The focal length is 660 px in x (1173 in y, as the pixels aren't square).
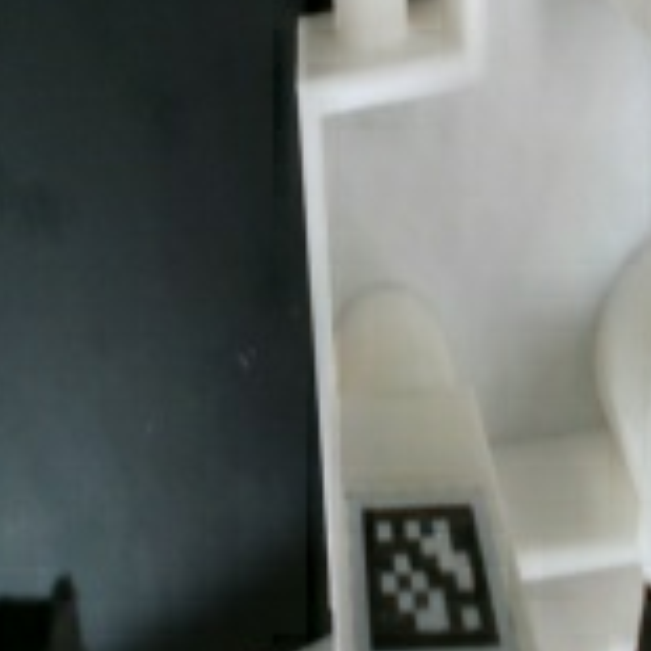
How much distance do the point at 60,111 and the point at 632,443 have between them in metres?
0.14

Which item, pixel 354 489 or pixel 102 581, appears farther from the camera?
pixel 102 581

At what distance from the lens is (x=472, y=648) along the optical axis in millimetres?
103

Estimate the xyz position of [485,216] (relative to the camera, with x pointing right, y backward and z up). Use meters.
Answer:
(0.038, -0.159, 0.015)

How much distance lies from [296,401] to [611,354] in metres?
0.08

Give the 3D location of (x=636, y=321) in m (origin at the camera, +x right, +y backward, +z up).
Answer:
(0.071, -0.153, 0.001)

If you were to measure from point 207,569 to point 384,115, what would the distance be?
0.09m

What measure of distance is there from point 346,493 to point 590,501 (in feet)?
0.23

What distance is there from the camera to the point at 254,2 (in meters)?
0.15

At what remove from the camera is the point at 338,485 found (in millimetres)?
126

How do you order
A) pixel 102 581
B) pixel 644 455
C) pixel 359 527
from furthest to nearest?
pixel 102 581
pixel 644 455
pixel 359 527

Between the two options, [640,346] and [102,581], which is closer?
[640,346]

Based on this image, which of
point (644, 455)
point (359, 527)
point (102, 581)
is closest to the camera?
point (359, 527)

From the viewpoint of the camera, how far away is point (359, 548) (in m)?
0.12

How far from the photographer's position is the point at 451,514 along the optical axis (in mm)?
120

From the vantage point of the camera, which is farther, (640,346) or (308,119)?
(640,346)

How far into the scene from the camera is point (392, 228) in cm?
15.9

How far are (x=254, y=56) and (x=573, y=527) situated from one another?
0.10 m

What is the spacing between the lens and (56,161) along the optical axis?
155 millimetres

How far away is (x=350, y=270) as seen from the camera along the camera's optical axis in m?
0.16

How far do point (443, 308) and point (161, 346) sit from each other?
0.07 m

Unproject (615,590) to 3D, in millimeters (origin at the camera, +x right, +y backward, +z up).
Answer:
(71, -166, -37)

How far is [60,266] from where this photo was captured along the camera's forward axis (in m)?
0.16
